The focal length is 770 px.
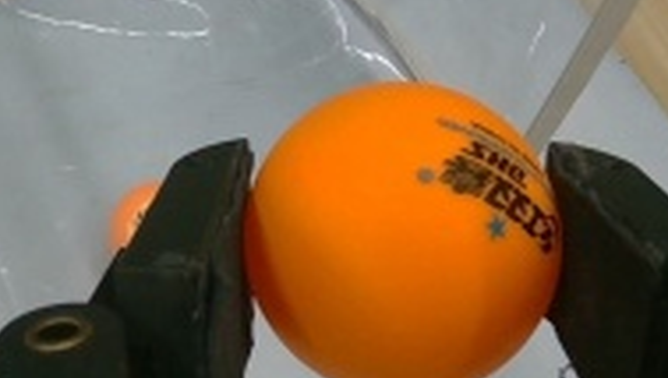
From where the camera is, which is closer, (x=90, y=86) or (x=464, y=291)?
(x=464, y=291)

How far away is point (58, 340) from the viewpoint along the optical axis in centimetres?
6.9

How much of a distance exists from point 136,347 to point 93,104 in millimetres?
297

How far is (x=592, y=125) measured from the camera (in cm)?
38.4

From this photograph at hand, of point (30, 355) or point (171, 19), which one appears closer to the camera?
point (30, 355)

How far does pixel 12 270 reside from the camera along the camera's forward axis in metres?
0.310

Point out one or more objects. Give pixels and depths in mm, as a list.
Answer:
- small orange ping-pong ball (401, 241): 73 mm

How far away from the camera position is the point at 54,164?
333 millimetres

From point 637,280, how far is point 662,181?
12.98 inches

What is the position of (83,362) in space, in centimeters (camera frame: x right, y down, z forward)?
(-2.1, 1.4, 6.4)

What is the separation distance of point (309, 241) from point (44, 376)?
0.027m

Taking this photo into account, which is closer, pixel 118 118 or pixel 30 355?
pixel 30 355

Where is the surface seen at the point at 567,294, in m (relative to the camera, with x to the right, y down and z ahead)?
(0.026, 0.012, 0.088)

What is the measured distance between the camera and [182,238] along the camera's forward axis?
7.4 centimetres

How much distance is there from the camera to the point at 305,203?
0.077 metres

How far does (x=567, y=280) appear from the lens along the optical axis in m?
0.088

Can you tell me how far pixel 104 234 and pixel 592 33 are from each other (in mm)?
207

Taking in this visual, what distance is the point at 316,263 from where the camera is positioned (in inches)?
3.00
